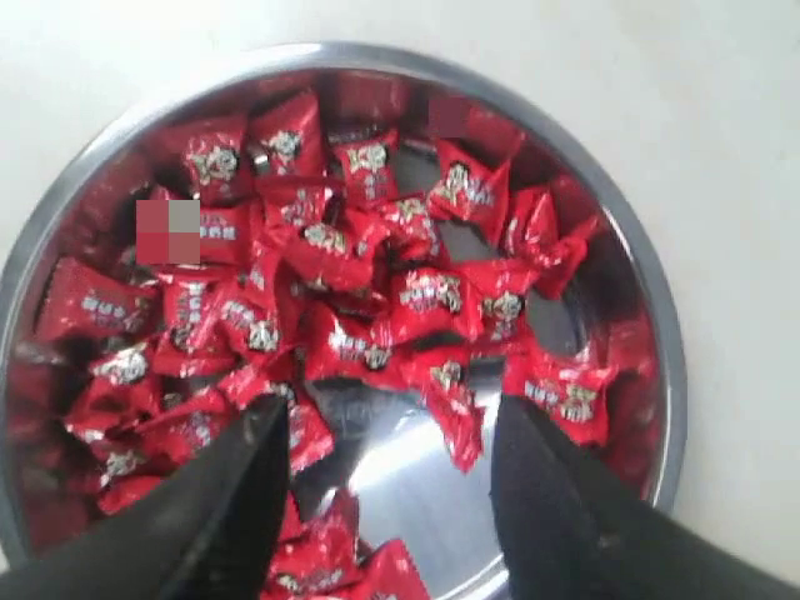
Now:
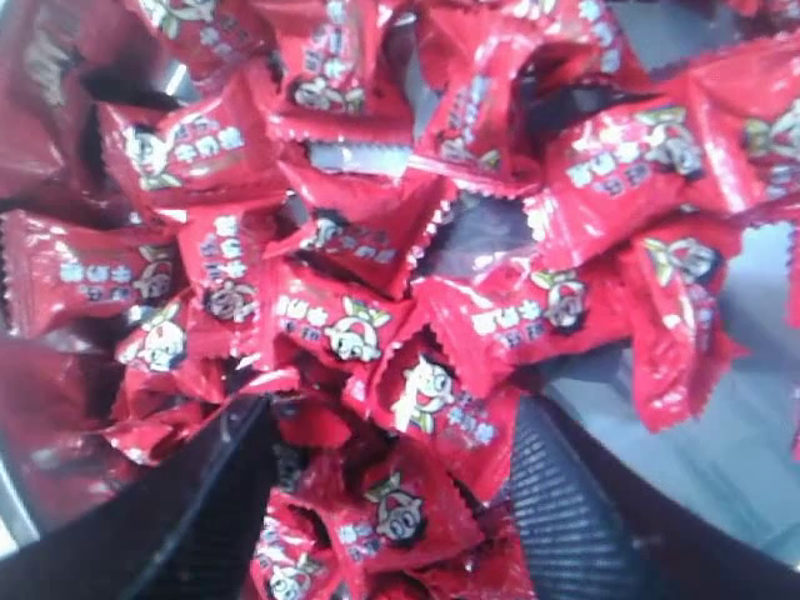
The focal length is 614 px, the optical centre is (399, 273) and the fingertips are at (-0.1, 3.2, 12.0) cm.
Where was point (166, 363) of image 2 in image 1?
[130, 380]
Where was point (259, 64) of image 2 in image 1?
[257, 203]
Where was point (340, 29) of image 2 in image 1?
[303, 203]
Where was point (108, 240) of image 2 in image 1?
[118, 288]
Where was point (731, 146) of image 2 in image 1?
[476, 306]
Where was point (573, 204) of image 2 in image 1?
[397, 312]
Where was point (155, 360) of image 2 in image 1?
[124, 376]
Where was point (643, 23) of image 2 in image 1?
[454, 236]
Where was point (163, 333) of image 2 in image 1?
[132, 360]
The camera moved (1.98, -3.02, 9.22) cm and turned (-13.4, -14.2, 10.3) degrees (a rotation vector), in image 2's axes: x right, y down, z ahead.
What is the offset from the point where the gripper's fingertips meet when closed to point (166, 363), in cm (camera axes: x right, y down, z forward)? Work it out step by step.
Same point in image 1: (130, 380)
Lens distortion: small
With the camera's turn undone = (130, 380) rotated by (13.4, 14.2, -10.3) degrees = (308, 262)
Parallax in x = 308 − 166 = 142 px
Pixels from centre = 308 − 399 = -91 px
Depth = (focal length × move right − pixels from centre × move ahead) ÷ parallax = (614 × 1.98 − (-91) × 9.22) ÷ 142 = (1215.72 − (-839.02)) ÷ 142 = 2054.74 ÷ 142 = 14.5 cm
Right of the camera = (x − centre x) × depth ÷ focal length = (166 − 399) × 14.5 ÷ 614 = -5.5 cm
Down from the camera = (y − centre y) × depth ÷ focal length = (363 − 273) × 14.5 ÷ 614 = 2.1 cm
Offset = (right, down, depth) − fingertips = (-5.5, 2.1, 14.5) − (-0.1, 3.2, 12.0) = (-5.4, -1.1, 2.5) cm
Between the fingers? no
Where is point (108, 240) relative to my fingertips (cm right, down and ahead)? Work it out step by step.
Same point in image 1: (118, 288)
Lens distortion: small
With the camera's turn undone = (118, 288) rotated by (13.4, 14.2, -10.3) degrees = (278, 181)
Parallax in x = 278 − 108 = 170 px
Pixels from centre = 278 − 399 = -121 px
Depth = (focal length × move right − pixels from centre × move ahead) ÷ parallax = (614 × 1.98 − (-121) × 9.22) ÷ 170 = (1215.72 − (-1115.62)) ÷ 170 = 2331.34 ÷ 170 = 13.7 cm
Right of the camera = (x − centre x) × depth ÷ focal length = (108 − 399) × 13.7 ÷ 614 = -6.5 cm
Down from the camera = (y − centre y) × depth ÷ focal length = (240 − 273) × 13.7 ÷ 614 = -0.7 cm
Offset = (right, down, depth) − fingertips = (-6.5, -0.7, 13.7) − (-0.1, 3.2, 12.0) = (-6.4, -3.9, 1.7) cm
Between the fingers? no
